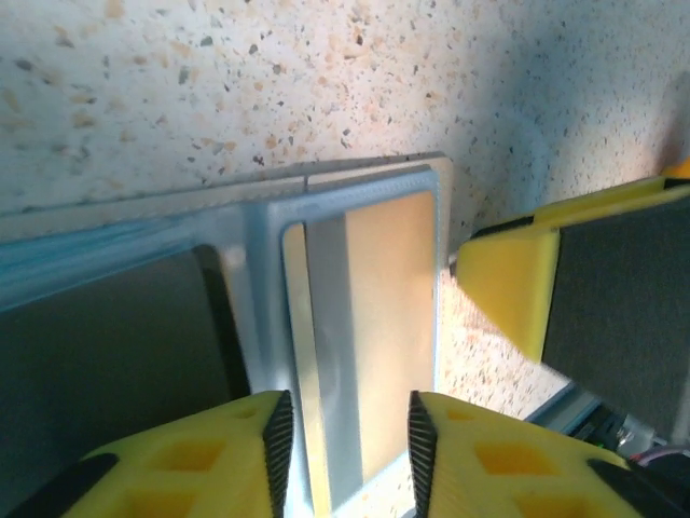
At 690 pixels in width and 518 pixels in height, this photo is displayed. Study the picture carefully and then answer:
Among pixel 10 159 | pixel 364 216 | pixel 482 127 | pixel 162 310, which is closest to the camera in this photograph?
pixel 10 159

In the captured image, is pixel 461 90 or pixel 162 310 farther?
pixel 461 90

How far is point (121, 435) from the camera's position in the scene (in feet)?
0.281

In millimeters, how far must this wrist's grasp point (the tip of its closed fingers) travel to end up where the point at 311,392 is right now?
27

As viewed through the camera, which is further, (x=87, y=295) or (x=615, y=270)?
(x=615, y=270)

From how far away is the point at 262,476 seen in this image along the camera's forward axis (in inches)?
3.04

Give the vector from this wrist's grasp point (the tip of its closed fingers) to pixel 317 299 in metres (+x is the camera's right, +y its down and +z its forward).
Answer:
(-0.009, -0.023, 0.020)

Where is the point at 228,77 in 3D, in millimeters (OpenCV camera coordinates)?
(-24, -37, 84)

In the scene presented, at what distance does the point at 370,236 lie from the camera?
0.120 metres

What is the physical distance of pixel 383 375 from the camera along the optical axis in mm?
137

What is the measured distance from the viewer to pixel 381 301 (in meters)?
0.130

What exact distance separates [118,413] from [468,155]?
12.6cm

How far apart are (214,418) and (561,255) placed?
3.44 inches

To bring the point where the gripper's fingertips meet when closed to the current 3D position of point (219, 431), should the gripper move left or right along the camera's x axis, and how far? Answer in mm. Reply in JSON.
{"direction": "left", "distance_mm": 23}

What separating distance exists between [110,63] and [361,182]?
63 millimetres

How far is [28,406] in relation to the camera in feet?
0.242

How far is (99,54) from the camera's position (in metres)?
0.070

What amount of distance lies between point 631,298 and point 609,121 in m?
0.163

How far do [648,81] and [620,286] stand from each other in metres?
0.213

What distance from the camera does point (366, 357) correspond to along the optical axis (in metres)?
0.130

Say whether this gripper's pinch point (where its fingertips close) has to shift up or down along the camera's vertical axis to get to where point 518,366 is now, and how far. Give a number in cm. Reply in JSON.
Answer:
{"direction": "down", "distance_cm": 2.0}

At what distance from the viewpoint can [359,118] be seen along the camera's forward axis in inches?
4.29

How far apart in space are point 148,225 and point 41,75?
29 millimetres

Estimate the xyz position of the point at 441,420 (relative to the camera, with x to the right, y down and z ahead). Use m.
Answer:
(0.018, 0.030, 0.077)

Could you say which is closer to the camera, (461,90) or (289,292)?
(289,292)

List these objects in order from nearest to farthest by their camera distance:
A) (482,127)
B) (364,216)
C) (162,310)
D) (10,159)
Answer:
(10,159)
(162,310)
(364,216)
(482,127)

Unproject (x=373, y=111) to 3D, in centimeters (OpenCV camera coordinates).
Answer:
(0.8, -3.9, 11.2)
